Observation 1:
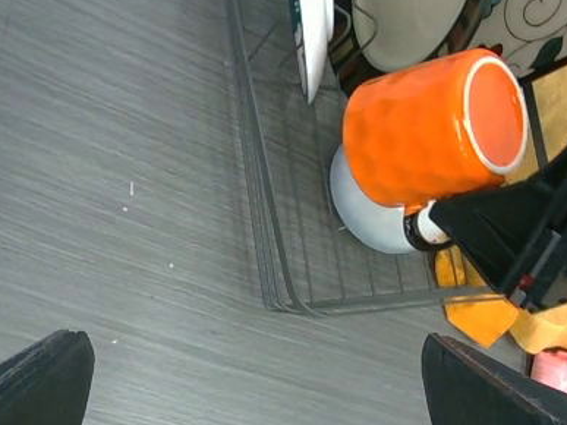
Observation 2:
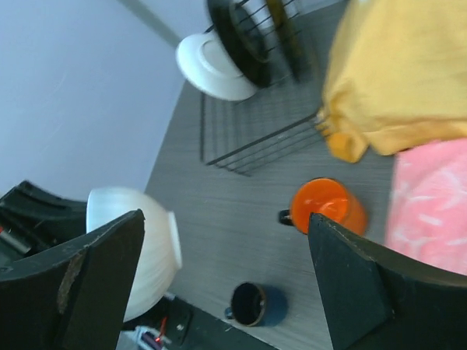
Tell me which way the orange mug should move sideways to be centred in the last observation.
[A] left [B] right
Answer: A
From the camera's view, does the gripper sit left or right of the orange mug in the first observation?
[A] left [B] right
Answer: A
